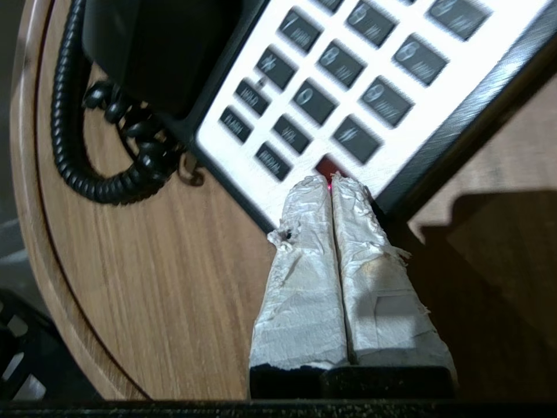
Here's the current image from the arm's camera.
**Question:** Compute the depth of the spot at [361, 140] in camera coordinates. Answer in a sentence.
**Answer:** The distance between the lens and the spot at [361, 140] is 120 millimeters.

**Question:** Tell me: the spot at [34, 67] or the spot at [206, 236], which is nearer the camera? Answer in a sentence.
**Answer:** The nearer to the camera, of the spot at [34, 67] and the spot at [206, 236], is the spot at [206, 236].

**Question:** How much distance separates the camera from the spot at [401, 331]? Answer in a sentence.
**Answer:** The range from the camera to the spot at [401, 331] is 73 millimeters.

**Question:** Depth reading at the spot at [462, 337]? Answer in a sentence.
**Answer:** Judging by eye, the spot at [462, 337] is 142 millimeters from the camera.

